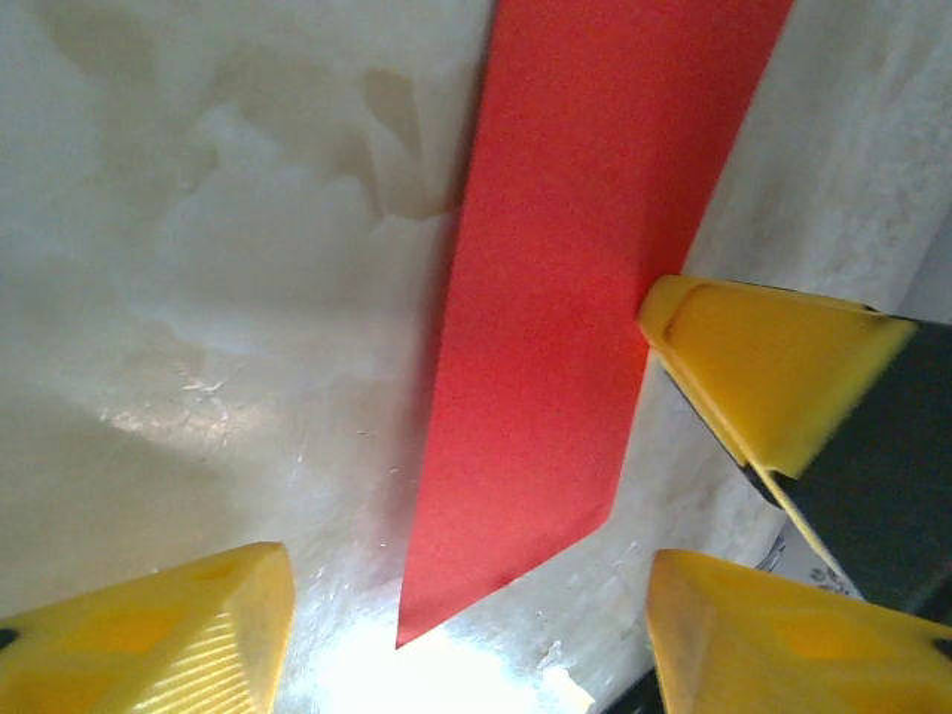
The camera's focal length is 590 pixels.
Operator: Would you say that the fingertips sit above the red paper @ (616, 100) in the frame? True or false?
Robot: false
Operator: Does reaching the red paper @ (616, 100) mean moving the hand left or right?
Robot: right
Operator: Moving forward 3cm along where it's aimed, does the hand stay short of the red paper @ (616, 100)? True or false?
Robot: true
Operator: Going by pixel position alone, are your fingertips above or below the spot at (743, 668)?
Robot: above
